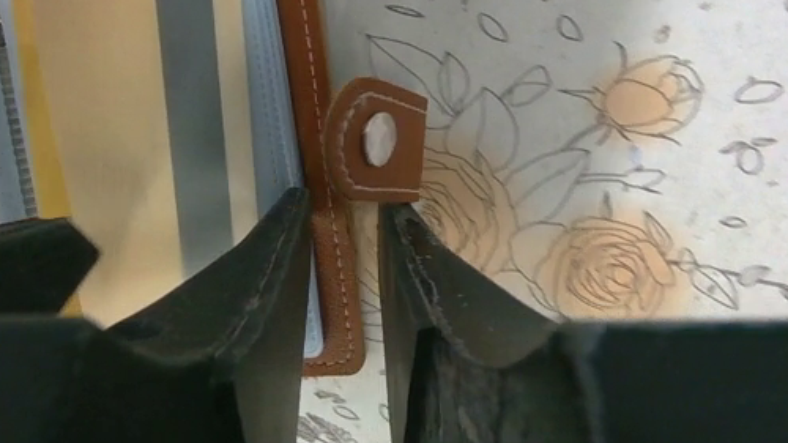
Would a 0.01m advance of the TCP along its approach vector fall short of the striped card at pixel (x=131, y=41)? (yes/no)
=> yes
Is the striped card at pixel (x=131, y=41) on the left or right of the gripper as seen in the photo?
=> left
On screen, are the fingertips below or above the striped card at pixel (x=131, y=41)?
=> below
